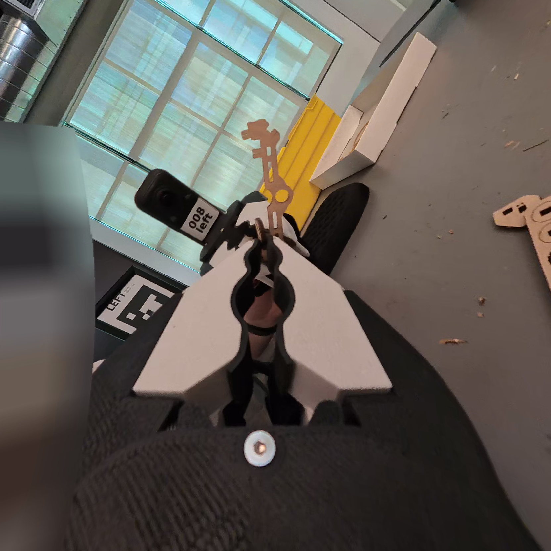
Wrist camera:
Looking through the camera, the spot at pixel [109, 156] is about 102.1 in away.
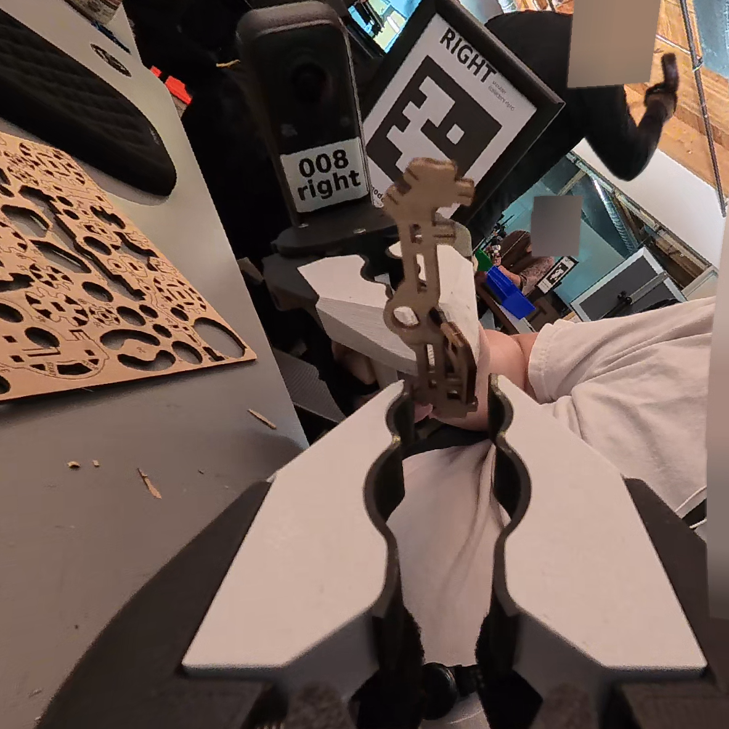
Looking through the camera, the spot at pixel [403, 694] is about 7.5 in away.
